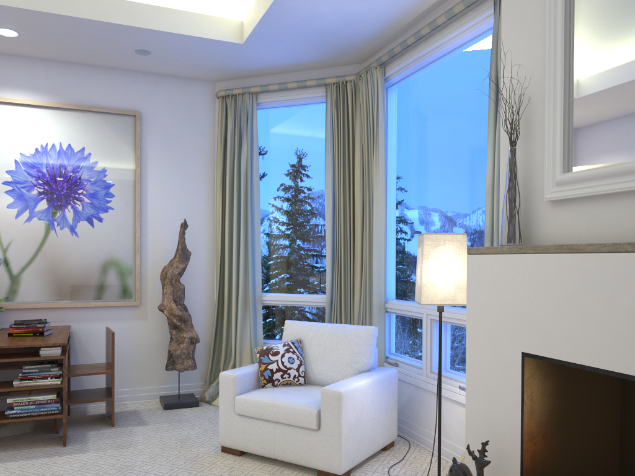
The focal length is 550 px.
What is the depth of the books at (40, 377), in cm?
319.2
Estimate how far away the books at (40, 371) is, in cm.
319.9
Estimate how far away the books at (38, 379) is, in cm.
320.0
